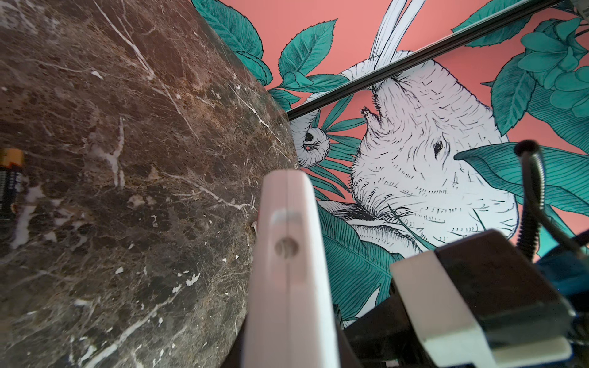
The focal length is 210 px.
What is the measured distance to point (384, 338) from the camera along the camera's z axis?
5.24 inches

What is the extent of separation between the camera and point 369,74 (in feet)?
2.637

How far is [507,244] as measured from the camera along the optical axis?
0.078m

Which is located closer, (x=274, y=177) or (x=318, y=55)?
(x=274, y=177)

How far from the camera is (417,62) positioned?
2.487ft

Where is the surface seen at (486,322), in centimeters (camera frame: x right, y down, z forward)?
(6.7, 4.6, 7.0)

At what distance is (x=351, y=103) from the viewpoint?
0.840 meters

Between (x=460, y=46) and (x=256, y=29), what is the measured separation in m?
0.717

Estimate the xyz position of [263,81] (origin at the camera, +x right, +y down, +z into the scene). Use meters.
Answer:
(-0.085, -0.306, 0.706)

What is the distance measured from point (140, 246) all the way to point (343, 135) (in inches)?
30.13

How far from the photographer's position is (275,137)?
2.091 ft

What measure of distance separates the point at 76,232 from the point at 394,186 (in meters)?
0.792

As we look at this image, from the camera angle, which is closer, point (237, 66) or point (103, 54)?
point (103, 54)

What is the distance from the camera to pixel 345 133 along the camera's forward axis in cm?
83.3

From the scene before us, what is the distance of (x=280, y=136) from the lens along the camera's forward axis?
0.689 m

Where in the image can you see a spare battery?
(9,178)

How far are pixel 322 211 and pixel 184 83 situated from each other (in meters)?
0.636

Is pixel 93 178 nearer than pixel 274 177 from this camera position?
No
